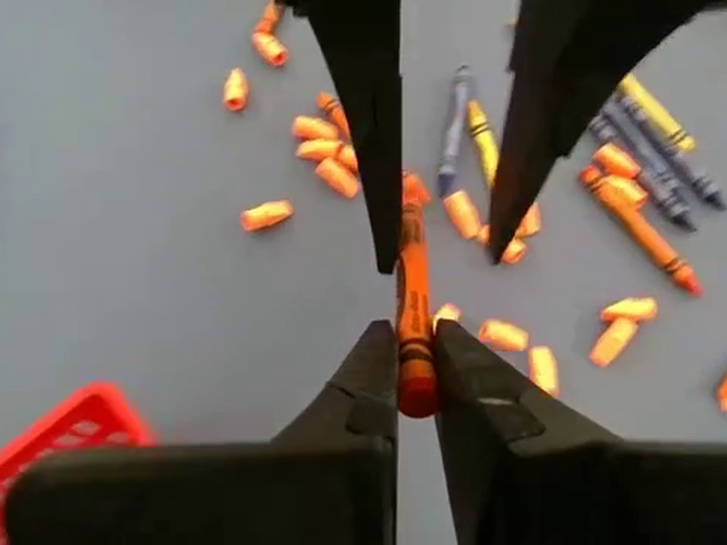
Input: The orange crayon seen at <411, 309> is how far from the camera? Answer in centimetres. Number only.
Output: 10.9
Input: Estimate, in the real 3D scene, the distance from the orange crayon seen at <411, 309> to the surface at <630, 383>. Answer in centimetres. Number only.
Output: 18.8
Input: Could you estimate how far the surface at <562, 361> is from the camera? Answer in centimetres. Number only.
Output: 24.5
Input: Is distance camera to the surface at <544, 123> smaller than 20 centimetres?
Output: Yes.
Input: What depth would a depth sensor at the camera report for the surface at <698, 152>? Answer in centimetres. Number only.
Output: 30.0
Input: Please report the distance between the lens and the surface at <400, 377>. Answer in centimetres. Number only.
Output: 9.3
